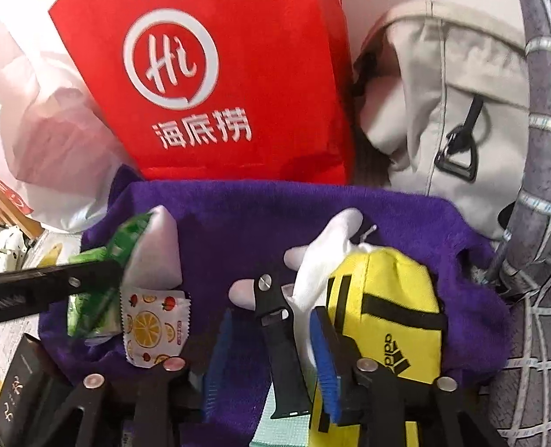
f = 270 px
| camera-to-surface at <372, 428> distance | 4.3 centimetres. |
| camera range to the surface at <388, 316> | 12.0 centimetres. |
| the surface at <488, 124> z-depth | 13.2 centimetres. |
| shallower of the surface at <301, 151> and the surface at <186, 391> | The surface at <186, 391>. |
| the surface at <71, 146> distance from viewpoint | 23.8 centimetres. |
